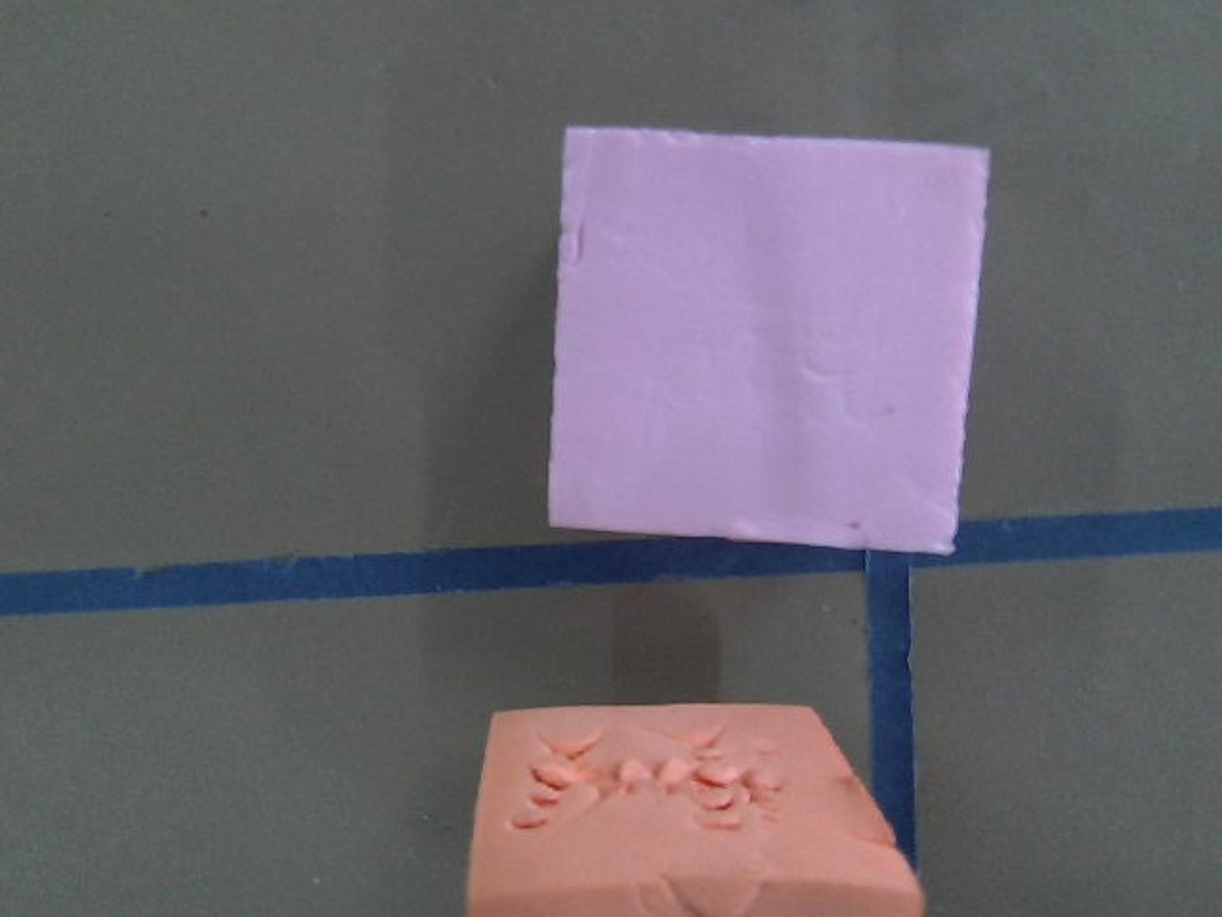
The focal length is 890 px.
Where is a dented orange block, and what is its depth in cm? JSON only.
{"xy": [684, 810], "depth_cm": 13.0}
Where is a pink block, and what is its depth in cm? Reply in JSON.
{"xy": [766, 314], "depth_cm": 13.1}
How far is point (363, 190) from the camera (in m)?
0.19
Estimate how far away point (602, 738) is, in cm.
14.7
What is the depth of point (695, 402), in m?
0.13
